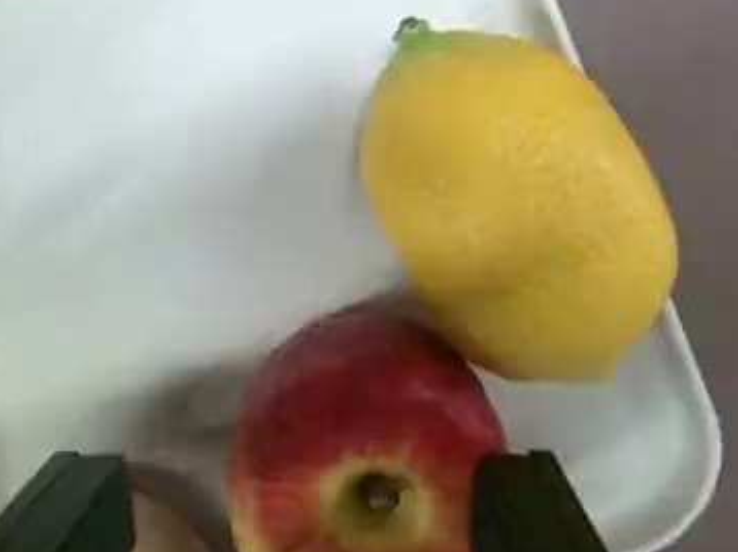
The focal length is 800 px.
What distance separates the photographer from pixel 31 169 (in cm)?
21.7

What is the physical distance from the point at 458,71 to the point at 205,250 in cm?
9.3

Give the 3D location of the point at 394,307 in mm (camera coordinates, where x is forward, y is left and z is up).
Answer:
(224, -7, -9)

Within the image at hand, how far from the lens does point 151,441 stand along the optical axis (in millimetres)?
233

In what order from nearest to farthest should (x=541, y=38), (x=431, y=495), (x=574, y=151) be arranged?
(x=574, y=151), (x=431, y=495), (x=541, y=38)

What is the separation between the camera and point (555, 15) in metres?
0.196

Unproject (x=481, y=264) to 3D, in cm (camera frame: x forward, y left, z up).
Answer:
(16.1, -2.3, 0.2)

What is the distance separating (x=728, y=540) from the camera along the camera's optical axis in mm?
237

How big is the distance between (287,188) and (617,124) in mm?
91

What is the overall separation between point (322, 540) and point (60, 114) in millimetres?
131

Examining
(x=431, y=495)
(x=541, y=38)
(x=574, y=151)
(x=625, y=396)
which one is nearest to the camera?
(x=574, y=151)

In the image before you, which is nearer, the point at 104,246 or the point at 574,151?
the point at 574,151

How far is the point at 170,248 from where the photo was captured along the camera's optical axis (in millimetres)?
221

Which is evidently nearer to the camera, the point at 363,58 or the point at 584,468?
the point at 363,58

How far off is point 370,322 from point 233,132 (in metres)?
0.065

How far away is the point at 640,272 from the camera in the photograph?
6.43 inches

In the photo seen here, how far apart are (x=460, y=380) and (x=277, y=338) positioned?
0.065 meters

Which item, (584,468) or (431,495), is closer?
(431,495)

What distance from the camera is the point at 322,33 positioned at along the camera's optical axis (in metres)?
0.208

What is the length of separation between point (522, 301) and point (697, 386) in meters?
0.081

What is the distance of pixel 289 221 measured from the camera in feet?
0.719

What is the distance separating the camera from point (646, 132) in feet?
0.701

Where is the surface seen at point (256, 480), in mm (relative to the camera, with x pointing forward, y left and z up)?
(175, 24, -44)
